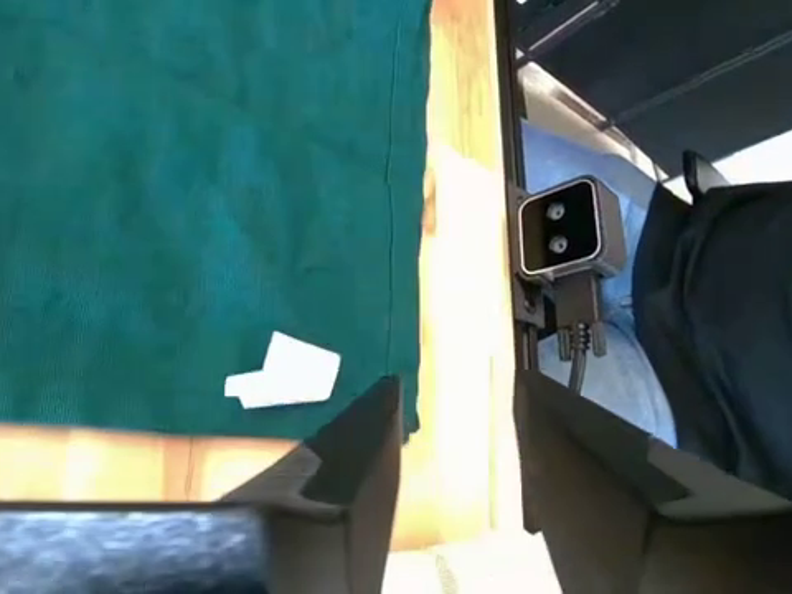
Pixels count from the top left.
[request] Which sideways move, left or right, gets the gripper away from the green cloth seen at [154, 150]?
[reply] Right
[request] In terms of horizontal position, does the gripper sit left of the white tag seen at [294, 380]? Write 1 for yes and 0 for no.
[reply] 0
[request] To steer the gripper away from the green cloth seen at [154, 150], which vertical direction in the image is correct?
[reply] Down
